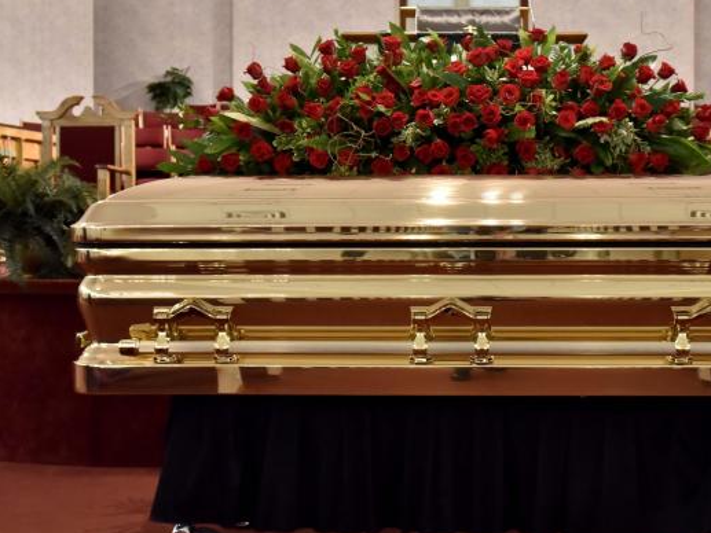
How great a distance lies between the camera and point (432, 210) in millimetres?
1918

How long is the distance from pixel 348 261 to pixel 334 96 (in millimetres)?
641

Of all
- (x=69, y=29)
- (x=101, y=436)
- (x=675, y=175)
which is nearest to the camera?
(x=675, y=175)

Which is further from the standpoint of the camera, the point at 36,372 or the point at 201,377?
the point at 36,372

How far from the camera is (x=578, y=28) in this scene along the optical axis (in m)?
10.4

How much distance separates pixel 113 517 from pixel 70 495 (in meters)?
0.33

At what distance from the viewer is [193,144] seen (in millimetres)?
2520

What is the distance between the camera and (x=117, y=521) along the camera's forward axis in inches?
110

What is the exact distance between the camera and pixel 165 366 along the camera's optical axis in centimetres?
201

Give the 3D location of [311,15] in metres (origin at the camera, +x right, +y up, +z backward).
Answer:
(-0.50, 2.90, -10.83)

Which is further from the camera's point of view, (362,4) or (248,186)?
(362,4)

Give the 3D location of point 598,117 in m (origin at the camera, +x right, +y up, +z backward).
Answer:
(0.60, 0.37, -2.24)

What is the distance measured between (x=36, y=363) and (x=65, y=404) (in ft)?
0.59

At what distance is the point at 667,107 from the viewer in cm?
235

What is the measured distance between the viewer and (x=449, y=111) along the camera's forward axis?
2.29m

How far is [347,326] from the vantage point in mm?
1957

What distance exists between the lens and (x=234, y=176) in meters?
2.38

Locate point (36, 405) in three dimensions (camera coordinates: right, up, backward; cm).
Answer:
(-112, -49, -351)

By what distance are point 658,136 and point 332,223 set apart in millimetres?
922

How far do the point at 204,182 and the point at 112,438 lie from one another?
1.59 metres

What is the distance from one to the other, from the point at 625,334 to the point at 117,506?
5.75 ft

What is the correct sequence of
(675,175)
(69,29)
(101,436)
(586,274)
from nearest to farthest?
(586,274)
(675,175)
(101,436)
(69,29)

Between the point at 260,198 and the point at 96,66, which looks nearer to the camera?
the point at 260,198
